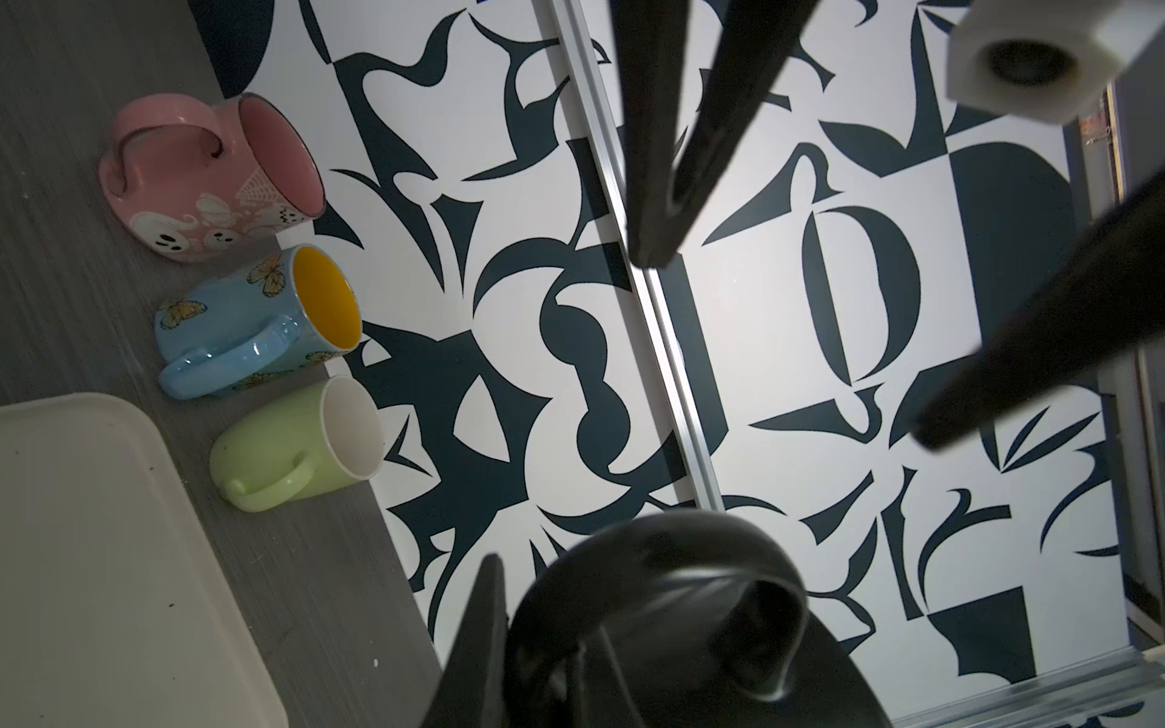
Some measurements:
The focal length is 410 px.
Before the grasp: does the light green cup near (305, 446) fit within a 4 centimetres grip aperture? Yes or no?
no
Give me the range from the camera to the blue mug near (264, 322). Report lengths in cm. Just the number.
28.5
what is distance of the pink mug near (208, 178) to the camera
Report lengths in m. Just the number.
0.284
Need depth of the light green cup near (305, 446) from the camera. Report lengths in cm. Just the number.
29.1
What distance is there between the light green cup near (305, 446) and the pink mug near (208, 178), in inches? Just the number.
7.4
